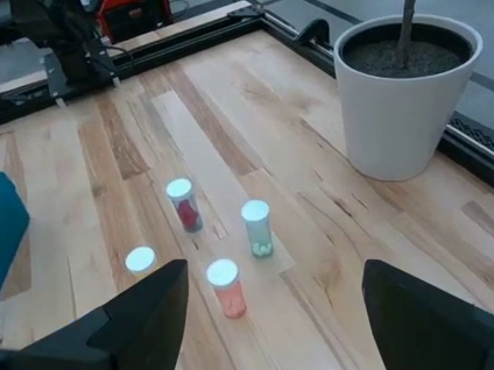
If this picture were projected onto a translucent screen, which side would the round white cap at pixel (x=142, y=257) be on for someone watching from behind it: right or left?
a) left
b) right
b
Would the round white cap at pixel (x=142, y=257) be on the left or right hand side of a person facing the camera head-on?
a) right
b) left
a
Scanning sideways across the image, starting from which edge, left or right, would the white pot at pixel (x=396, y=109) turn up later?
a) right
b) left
b
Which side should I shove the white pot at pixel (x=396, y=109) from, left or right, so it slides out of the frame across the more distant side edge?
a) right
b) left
a
